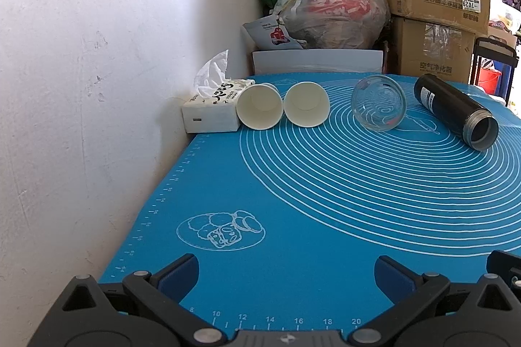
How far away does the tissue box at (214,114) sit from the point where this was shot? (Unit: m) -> 0.386 m from the camera.
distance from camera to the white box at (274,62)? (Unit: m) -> Around 0.694 m.
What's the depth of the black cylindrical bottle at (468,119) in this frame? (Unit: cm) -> 30.8 cm from the camera.
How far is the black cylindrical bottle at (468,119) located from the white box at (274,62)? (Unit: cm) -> About 54.9 cm.
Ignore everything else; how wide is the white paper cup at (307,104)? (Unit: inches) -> The white paper cup at (307,104): about 2.7 in.
